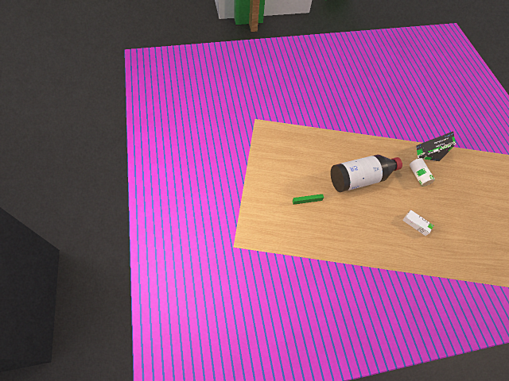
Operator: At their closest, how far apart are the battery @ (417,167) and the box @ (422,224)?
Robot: Approximately 0.082 metres
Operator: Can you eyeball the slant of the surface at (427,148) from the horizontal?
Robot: Approximately 53°
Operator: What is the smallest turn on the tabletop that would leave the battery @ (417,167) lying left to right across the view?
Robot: Approximately 74°
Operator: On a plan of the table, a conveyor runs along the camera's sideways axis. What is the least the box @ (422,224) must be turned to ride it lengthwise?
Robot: Approximately 40°
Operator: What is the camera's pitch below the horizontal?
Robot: Approximately 61°
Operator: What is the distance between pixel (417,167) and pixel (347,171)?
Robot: Approximately 0.195 metres
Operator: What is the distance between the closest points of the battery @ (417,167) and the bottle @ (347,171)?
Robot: Approximately 0.040 metres
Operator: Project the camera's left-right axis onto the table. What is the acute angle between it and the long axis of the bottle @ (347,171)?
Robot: Approximately 17°
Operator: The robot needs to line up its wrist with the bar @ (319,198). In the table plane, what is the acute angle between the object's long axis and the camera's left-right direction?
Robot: Approximately 10°
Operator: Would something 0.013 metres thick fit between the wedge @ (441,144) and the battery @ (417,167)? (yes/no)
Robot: Yes
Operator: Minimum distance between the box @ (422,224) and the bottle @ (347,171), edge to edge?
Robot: Approximately 0.086 metres
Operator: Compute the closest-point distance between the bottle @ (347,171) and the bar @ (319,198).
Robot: Approximately 0.040 metres
